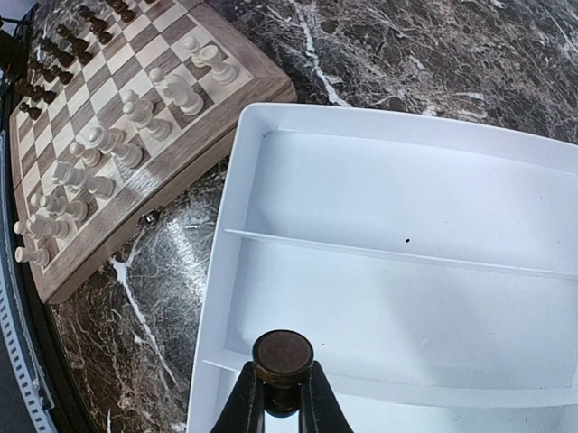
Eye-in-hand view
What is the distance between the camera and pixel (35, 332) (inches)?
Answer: 9.7
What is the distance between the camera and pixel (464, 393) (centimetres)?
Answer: 14.6
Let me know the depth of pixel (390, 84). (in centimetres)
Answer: 20.5
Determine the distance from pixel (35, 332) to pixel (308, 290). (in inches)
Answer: 11.7
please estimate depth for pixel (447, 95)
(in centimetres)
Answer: 19.3
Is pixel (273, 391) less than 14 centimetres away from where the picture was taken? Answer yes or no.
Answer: Yes.
